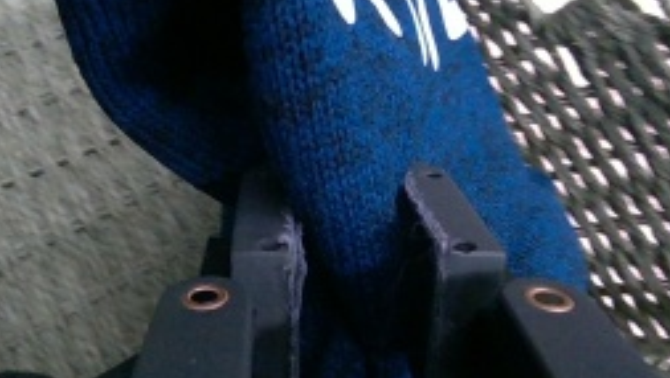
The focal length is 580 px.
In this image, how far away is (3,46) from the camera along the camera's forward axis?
213mm

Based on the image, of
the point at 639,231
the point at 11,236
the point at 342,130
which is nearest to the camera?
the point at 342,130

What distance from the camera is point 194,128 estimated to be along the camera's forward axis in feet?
0.34

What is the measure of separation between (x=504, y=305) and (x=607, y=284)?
218mm

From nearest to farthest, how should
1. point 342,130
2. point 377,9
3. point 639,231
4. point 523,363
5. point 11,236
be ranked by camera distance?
point 523,363, point 342,130, point 377,9, point 11,236, point 639,231

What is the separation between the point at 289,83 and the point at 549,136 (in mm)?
197

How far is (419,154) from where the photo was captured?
0.379 ft

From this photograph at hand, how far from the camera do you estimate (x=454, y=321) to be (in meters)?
0.08

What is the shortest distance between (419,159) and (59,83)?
0.545ft

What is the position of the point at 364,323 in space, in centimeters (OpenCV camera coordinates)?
(0.4, 2.1, 9.2)

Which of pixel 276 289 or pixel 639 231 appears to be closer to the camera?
pixel 276 289

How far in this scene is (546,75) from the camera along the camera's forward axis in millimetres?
240

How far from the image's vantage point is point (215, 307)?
0.226 ft

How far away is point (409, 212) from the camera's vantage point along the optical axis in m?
0.09

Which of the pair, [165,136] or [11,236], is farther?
[11,236]

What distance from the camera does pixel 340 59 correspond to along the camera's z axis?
8.6 centimetres

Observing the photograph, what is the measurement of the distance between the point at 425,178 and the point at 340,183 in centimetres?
1.7

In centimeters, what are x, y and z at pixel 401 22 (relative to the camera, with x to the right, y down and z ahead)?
(1.4, -3.6, 12.3)

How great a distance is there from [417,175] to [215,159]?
0.04 m

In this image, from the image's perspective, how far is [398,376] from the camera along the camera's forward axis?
9.4cm

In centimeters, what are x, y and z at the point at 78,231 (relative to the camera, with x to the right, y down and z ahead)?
(-9.6, 1.6, 20.8)

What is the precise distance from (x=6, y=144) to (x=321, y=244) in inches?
6.67

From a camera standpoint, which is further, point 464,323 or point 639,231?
point 639,231
